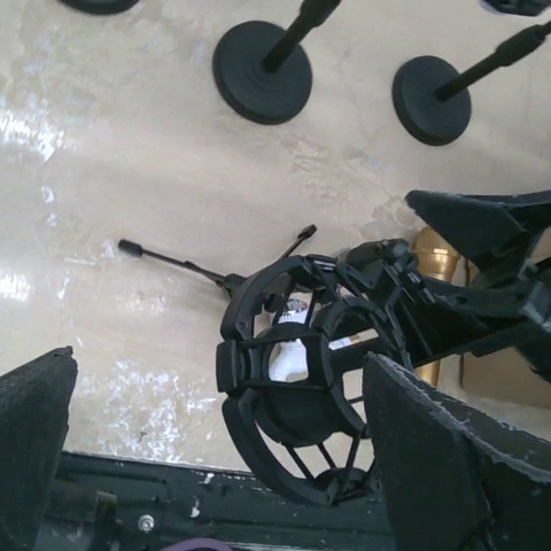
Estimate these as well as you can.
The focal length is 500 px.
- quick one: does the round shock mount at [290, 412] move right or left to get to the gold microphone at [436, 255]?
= right
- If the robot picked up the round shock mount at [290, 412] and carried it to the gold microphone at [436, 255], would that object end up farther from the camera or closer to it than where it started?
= farther
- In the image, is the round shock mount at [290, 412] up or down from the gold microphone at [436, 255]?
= down
